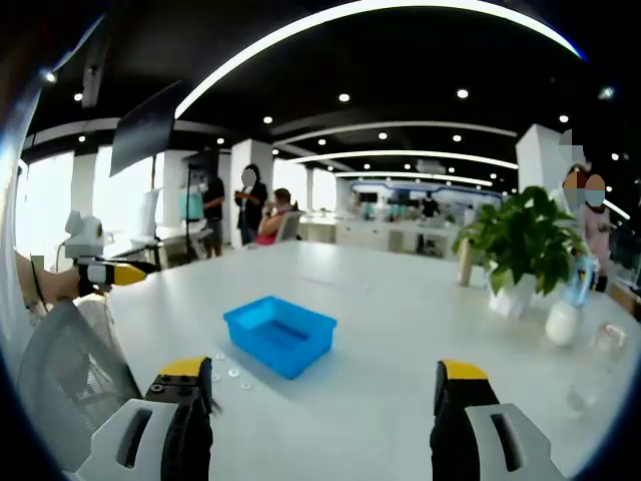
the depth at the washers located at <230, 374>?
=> It's about 26.4 centimeters away.
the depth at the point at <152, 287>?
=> It's about 54.1 centimeters away.
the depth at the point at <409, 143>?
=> It's about 399.4 centimeters away.
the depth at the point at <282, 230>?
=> It's about 182.7 centimeters away.
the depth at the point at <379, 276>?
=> It's about 74.3 centimeters away.
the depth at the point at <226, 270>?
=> It's about 76.4 centimeters away.
